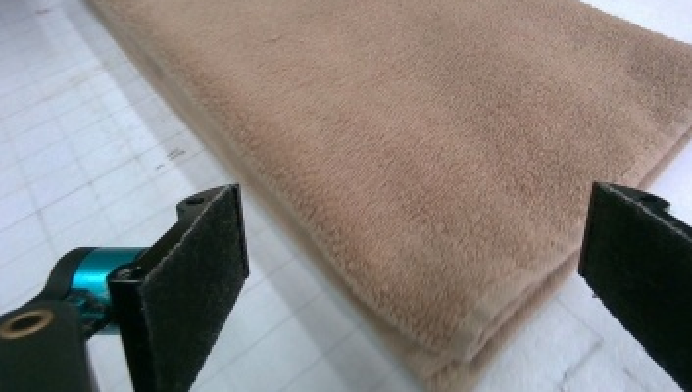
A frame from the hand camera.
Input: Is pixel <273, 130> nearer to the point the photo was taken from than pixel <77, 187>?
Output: yes
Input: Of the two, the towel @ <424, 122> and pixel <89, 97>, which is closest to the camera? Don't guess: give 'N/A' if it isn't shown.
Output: the towel @ <424, 122>
